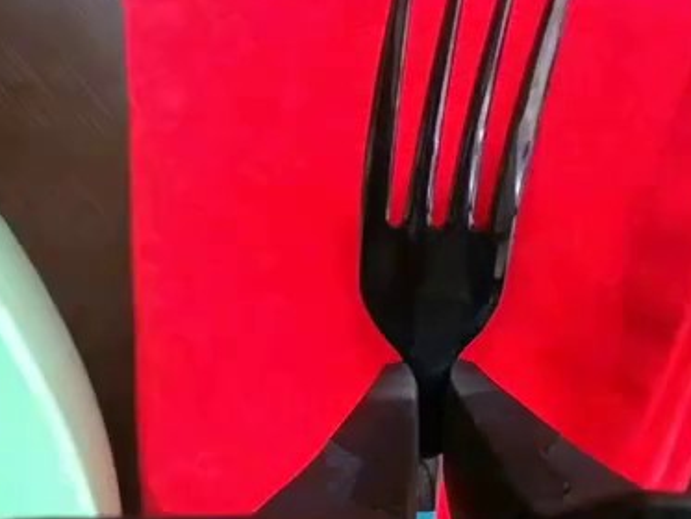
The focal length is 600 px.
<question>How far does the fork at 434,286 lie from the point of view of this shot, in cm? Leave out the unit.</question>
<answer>10.1</answer>
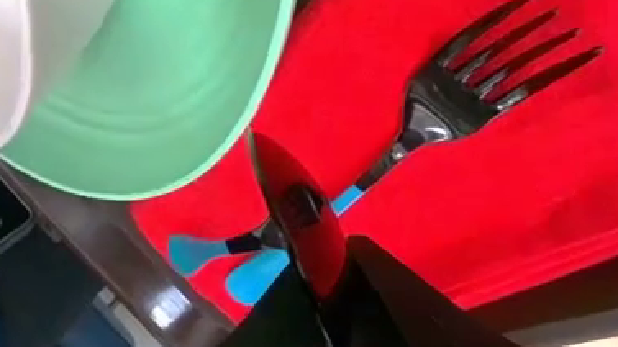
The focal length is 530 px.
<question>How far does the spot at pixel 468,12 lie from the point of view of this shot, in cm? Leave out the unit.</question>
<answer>14.3</answer>
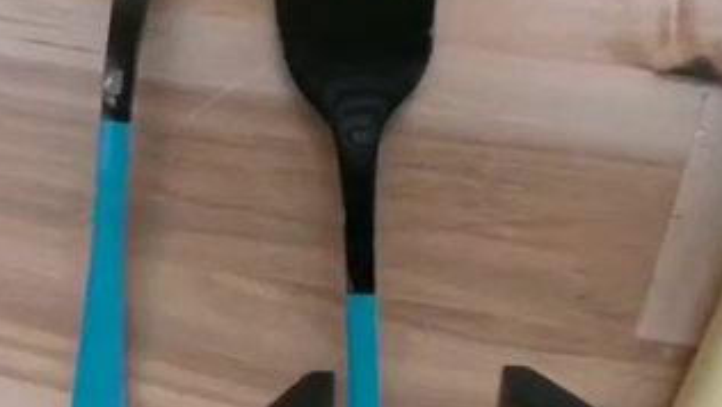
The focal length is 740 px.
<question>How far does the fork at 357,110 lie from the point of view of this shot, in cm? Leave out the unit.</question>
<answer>12.3</answer>
